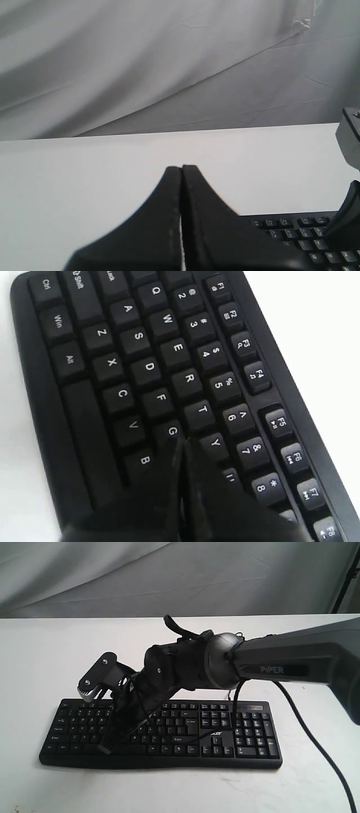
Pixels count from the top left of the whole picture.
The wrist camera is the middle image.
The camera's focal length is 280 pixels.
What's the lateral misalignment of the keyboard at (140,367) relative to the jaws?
Left by 0.023 m
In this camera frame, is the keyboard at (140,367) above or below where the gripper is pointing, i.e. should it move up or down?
Up
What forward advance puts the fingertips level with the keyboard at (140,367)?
0.049 m
